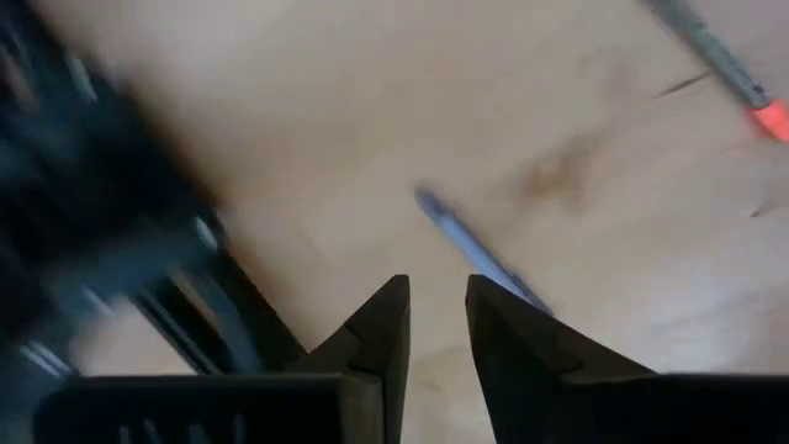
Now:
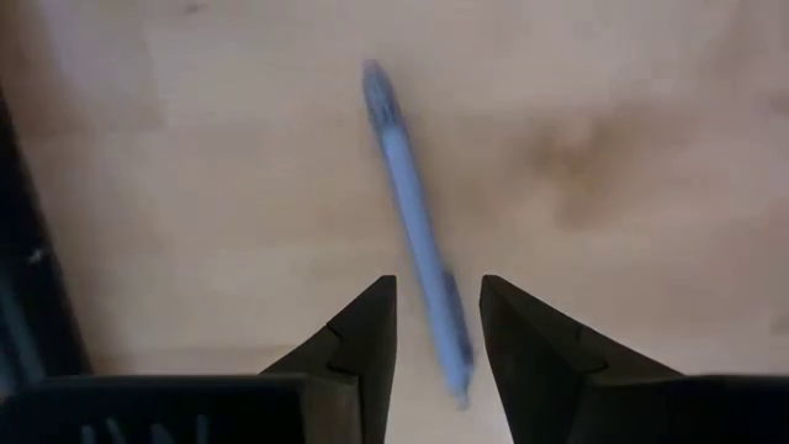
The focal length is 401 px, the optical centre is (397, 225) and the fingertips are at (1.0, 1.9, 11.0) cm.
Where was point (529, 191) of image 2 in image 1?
[537, 208]
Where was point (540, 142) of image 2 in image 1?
[530, 179]
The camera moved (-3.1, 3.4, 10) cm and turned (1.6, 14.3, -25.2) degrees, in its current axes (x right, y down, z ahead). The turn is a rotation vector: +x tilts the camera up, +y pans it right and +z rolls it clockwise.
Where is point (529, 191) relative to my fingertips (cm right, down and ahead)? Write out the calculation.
Same point in image 1: (537, 208)
Lens distortion: small
With the camera's turn undone = (537, 208) rotated by (-1.6, -14.3, 25.2) degrees = (427, 257)
Parallax in x = 427 - 529 = -102 px
Pixels from centre = 427 - 397 = 30 px
Depth = (focal length * move right - pixels from centre * move ahead) / parallax = (401 * (-3.1) - 30 * 10) / (-102) = (-1243.1 - 300) / (-102) = -1543.1 / (-102) = 15.1 cm
Right of the camera = (x - centre x) * depth / focal length = (529 - 397) * 15.1 / 401 = 5.0 cm
Down from the camera = (y - centre y) * depth / focal length = (191 - 225) * 15.1 / 401 = -1.3 cm
Offset = (right, down, depth) - fingertips = (5.0, -1.3, 15.1) - (1.0, 1.9, 11.0) = (4.0, -3.2, 4.1) cm
Would closing now pinch that exact spot? no
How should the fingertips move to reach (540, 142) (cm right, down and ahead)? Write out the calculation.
Same point in image 1: (530, 179)
Lens distortion: small
With the camera's turn undone = (530, 179) rotated by (-1.6, -14.3, 25.2) degrees = (432, 229)
Parallax in x = 432 - 540 = -108 px
Pixels from centre = 432 - 397 = 35 px
Depth = (focal length * move right - pixels from centre * move ahead) / parallax = (401 * (-3.1) - 35 * 10) / (-108) = (-1243.1 - 350) / (-108) = -1593.1 / (-108) = 14.8 cm
Right of the camera = (x - centre x) * depth / focal length = (540 - 397) * 14.8 / 401 = 5.3 cm
Down from the camera = (y - centre y) * depth / focal length = (142 - 225) * 14.8 / 401 = -3.1 cm
Offset = (right, down, depth) - fingertips = (5.3, -3.1, 14.8) - (1.0, 1.9, 11.0) = (4.3, -5.0, 3.8) cm
Would closing now pinch that exact spot? no
